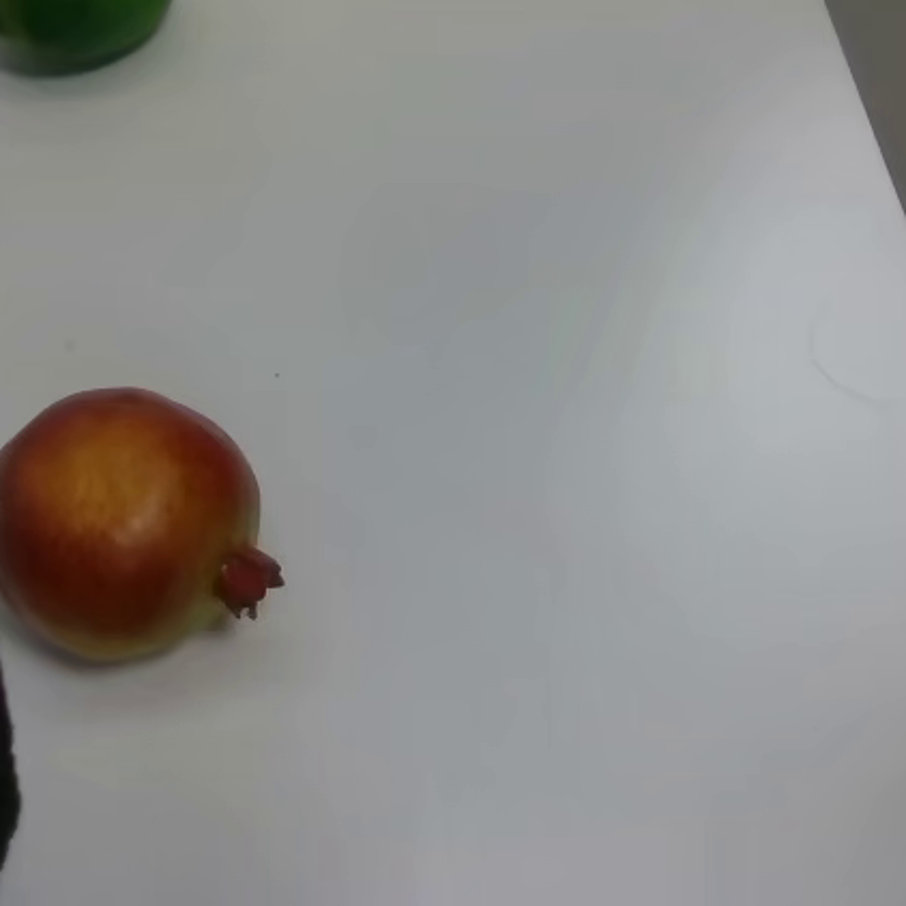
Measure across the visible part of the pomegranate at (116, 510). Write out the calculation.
Real size ≈ 7.4 cm
Opposite edges: (65, 400), (177, 642)
Size in the image = √((177 − 65)² + (642 − 400)²) = 267 px
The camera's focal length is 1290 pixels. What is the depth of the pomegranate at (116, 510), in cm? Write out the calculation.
Depth = focal length × real size / size in the image = 1290 × 7.4 / 267 = 35.8 cm
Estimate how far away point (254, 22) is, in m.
0.583
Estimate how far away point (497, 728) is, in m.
0.362
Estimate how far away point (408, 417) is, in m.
0.434
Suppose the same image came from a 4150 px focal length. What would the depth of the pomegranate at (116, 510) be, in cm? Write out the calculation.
Depth = focal length × real size / size in the image = 4150 × 7.4 / 267 = 115.0 cm
